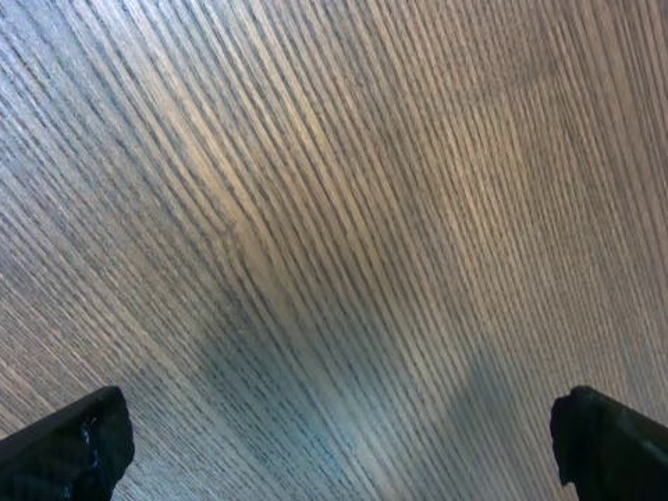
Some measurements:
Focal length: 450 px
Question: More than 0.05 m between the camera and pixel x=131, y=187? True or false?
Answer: true

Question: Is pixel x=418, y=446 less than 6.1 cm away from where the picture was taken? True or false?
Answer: false

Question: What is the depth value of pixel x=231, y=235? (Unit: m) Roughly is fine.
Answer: approx. 0.11 m

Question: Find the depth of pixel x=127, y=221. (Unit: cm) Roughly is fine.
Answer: approx. 11 cm

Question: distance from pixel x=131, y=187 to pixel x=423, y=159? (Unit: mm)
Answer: approx. 70 mm

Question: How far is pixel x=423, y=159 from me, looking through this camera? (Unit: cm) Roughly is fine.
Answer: approx. 12 cm

